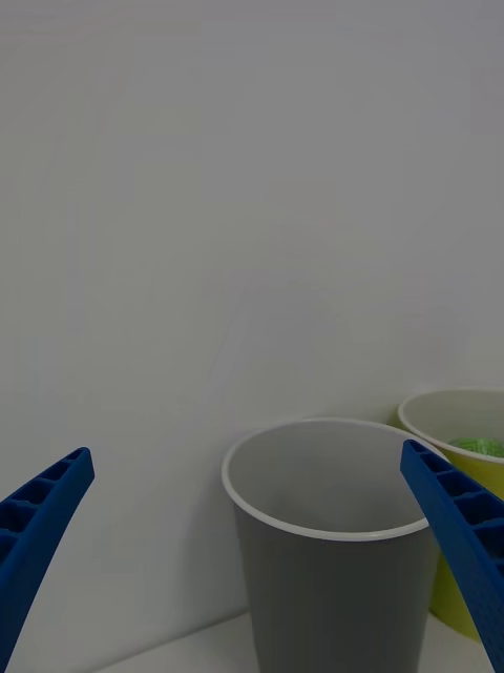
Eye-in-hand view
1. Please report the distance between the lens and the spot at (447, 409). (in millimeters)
549 mm
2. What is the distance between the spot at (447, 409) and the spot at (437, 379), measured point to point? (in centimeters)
4.2 cm
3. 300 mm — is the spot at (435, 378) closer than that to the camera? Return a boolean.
false
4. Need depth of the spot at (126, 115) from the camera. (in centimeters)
35.3 cm
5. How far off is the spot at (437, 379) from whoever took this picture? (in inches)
21.9 in
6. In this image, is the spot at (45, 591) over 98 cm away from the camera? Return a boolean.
false
